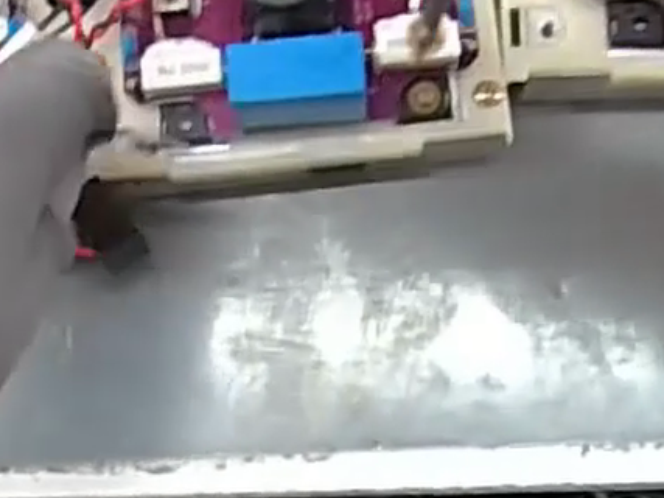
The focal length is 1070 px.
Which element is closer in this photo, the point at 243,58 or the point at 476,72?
the point at 243,58

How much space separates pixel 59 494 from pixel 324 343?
0.303 ft

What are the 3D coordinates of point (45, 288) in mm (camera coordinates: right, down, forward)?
(-63, 9, 234)

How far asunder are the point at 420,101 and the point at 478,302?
0.212 ft

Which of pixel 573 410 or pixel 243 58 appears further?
pixel 573 410

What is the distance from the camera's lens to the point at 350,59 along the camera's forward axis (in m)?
0.271

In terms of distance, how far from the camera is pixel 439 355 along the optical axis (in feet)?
1.057

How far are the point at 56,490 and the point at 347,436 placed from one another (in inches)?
3.55

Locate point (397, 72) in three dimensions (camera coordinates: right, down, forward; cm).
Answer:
(1.8, -4.9, 29.7)

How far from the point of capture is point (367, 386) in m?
0.321

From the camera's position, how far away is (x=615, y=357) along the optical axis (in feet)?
1.050

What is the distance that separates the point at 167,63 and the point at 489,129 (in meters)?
0.093

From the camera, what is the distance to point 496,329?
32.3 centimetres

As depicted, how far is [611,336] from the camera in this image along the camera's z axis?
0.322 meters

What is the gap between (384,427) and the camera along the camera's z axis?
320 mm

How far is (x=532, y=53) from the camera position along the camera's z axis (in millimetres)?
307

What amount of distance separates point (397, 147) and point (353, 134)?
1.3cm

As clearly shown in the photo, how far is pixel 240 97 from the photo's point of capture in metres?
0.272

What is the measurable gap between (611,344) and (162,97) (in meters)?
0.150

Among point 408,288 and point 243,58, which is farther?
point 408,288

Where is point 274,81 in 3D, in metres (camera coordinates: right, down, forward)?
(-0.015, -0.043, 0.273)
